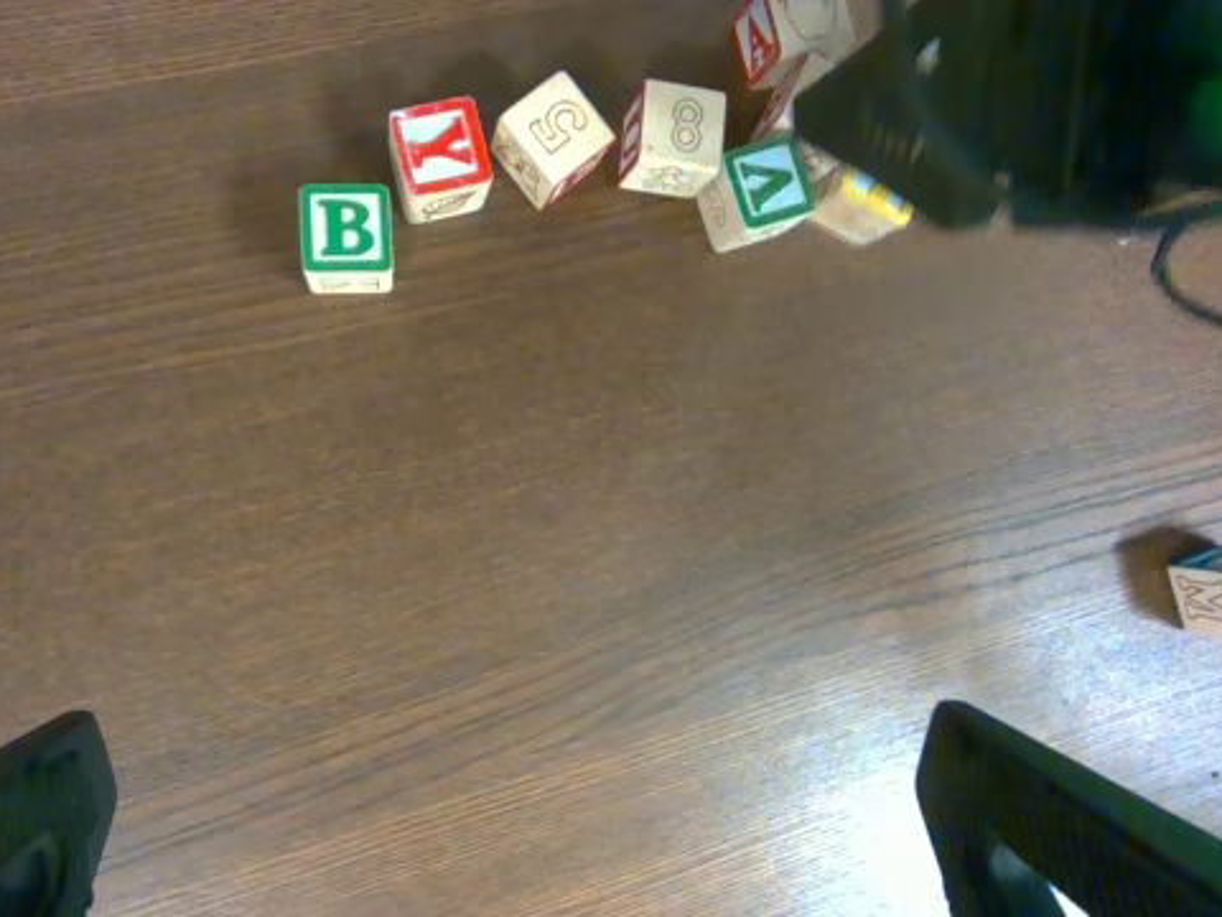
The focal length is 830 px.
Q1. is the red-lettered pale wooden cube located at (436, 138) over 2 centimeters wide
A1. Yes

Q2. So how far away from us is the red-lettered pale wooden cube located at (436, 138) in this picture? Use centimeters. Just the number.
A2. 28.1

